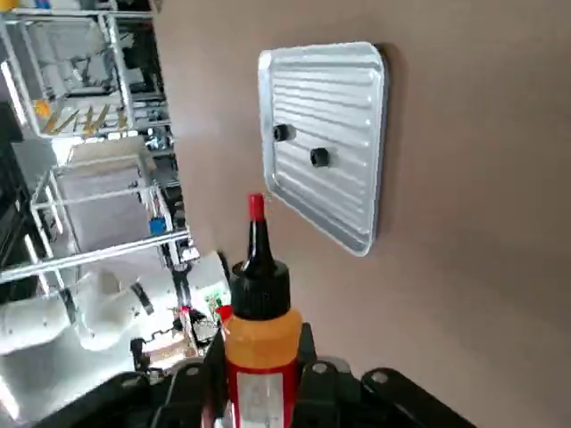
Find the real distance, not the image one, between pixel (433, 328) and pixel (459, 33).
[A] 22.7cm
[B] 38.5cm
=> A
Which is closer to the camera if you compare pixel (492, 47) and pixel (433, 328)?
[A] pixel (433, 328)
[B] pixel (492, 47)
=> B
Depth reading at pixel (67, 410)?
[A] 9.1cm
[B] 3.2cm
[C] 15.5cm
[D] 5.4cm
=> A
Guess how far pixel (501, 45) is from the lens.
[A] 41.3cm
[B] 9.4cm
[C] 4.5cm
[D] 19.7cm
=> D
Could you estimate how far pixel (385, 118) is from the camera?
[A] 85.5cm
[B] 41.6cm
[C] 59.6cm
[D] 29.0cm
=> D
At what distance from the camera does pixel (459, 33) appear?
[A] 96.0cm
[B] 10.4cm
[C] 45.7cm
[D] 21.8cm
=> D
i need the depth for pixel (293, 343)
[A] 6.5cm
[B] 11.8cm
[C] 3.6cm
=> B
